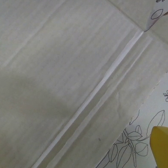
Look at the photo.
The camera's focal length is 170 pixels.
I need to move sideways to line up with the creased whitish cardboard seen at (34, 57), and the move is 1.9 cm to the left.
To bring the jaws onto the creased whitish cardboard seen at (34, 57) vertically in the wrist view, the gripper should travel 3.6 cm up.
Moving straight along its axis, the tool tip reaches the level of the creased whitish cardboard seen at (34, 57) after 3.0 cm.
